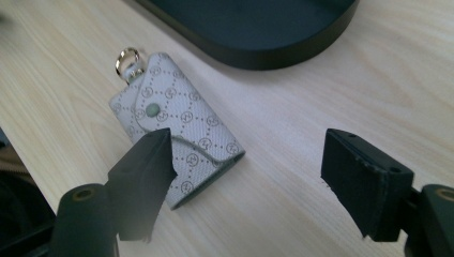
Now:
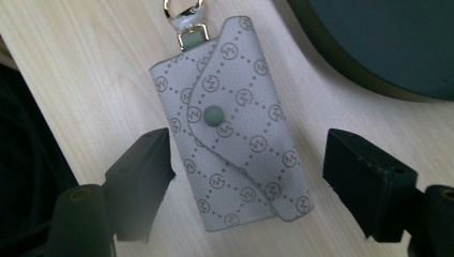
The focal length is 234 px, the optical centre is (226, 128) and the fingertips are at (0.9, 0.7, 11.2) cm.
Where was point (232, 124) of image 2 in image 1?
[166, 111]
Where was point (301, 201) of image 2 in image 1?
[229, 147]
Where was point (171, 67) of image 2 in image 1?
[122, 96]
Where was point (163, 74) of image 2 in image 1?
[117, 101]
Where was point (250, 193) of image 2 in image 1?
[193, 158]
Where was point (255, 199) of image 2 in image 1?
[198, 161]
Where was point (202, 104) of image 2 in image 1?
[144, 106]
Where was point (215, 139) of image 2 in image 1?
[157, 124]
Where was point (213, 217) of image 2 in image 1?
[173, 191]
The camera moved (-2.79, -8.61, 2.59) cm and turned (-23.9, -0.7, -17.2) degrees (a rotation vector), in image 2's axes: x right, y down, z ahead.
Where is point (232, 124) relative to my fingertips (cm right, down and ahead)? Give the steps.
Same point in image 1: (166, 111)
Lens distortion: small
With the camera's turn undone = (166, 111) rotated by (23.9, 0.7, 17.2) degrees = (185, -15)
Shift in y = -15 - 124 = -139 px
Pixels from centre = -15 - 128 = -143 px
Depth = (focal length · move down - pixels from centre · move ahead) / shift = (234 · (-8.61) - (-143) · 2.59) / (-139) = (-2014.74 - (-370.37)) / (-139) = -1644.37 / (-139) = 11.8 cm
Right of the camera = (x - centre x) · depth / focal length = (232 - 226) · 11.8 / 234 = 0.3 cm
Down from the camera = (y - centre y) · depth / focal length = (124 - 128) · 11.8 / 234 = -0.2 cm
Offset = (right, down, depth) - fingertips = (0.3, -0.2, 11.8) - (0.9, 0.7, 11.2) = (-0.6, -0.9, 0.6) cm
Would closing now pinch that exact spot? maybe
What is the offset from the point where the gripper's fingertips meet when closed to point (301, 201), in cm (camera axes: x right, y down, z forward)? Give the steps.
Same point in image 1: (229, 147)
Lens distortion: small
With the camera's turn undone = (229, 147) rotated by (23.9, 0.7, 17.2) degrees = (241, 48)
Shift in y = 48 - 201 = -153 px
Pixels from centre = 48 - 128 = -80 px
Depth = (focal length · move down - pixels from centre · move ahead) / shift = (234 · (-8.61) - (-80) · 2.59) / (-153) = (-2014.74 - (-207.2)) / (-153) = -1807.54 / (-153) = 11.8 cm
Right of the camera = (x - centre x) · depth / focal length = (301 - 226) · 11.8 / 234 = 3.8 cm
Down from the camera = (y - centre y) · depth / focal length = (201 - 128) · 11.8 / 234 = 3.7 cm
Offset = (right, down, depth) - fingertips = (3.8, 3.7, 11.8) - (0.9, 0.7, 11.2) = (2.9, 3.0, 0.6) cm
Would closing now pinch that exact spot? no
